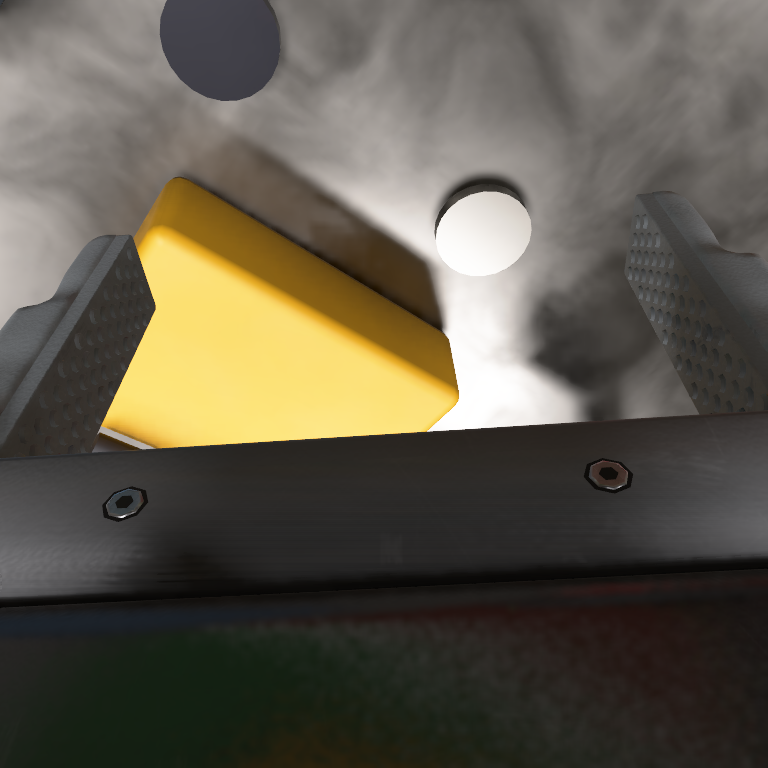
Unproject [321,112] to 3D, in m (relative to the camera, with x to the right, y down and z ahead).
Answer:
(-0.029, -0.127, 0.327)

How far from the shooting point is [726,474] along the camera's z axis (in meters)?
0.07

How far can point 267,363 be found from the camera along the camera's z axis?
1.147 ft

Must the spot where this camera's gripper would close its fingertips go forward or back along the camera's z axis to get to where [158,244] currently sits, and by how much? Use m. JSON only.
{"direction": "forward", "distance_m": 0.142}

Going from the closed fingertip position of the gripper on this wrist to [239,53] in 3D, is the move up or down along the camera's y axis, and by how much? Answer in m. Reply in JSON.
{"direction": "up", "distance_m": 0.112}

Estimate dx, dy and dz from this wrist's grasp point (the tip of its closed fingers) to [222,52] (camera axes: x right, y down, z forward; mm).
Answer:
(-69, -112, 139)

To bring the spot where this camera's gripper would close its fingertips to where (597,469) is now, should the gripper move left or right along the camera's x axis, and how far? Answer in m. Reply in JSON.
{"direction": "right", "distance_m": 0.022}

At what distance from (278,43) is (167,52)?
47 millimetres

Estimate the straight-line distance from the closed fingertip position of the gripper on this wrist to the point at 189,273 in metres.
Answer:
0.17

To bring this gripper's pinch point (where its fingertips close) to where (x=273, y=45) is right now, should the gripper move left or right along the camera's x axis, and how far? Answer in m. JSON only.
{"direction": "left", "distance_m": 0.047}

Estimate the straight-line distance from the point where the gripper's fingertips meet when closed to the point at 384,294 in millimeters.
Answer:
238

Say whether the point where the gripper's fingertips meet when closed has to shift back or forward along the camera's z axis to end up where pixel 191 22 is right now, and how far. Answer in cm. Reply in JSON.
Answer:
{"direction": "forward", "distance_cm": 13.0}

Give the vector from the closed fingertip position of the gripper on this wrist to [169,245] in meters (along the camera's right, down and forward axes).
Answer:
(-0.092, -0.030, 0.142)

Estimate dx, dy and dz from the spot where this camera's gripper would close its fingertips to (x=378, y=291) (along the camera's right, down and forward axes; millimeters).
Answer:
(-3, -22, 235)

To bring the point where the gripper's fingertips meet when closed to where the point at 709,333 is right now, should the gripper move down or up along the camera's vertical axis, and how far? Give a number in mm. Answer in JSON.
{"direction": "down", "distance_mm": 22}

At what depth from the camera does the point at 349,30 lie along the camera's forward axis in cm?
30.4

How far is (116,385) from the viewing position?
14.3 cm

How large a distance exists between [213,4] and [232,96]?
0.04m

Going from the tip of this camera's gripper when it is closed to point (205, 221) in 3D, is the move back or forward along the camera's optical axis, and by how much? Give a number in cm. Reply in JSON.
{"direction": "forward", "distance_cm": 16.4}
